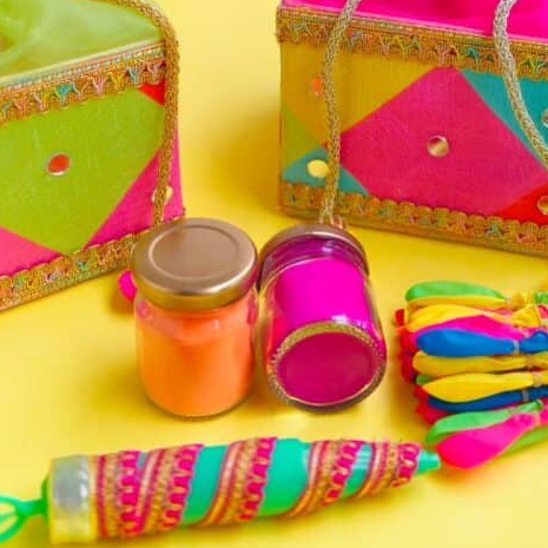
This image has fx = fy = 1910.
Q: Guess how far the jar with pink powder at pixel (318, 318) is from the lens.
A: 70.0 centimetres.
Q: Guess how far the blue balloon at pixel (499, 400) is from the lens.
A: 71.7 centimetres.
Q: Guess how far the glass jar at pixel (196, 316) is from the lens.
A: 69.3 centimetres.
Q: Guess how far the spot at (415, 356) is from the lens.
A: 73.0 centimetres.
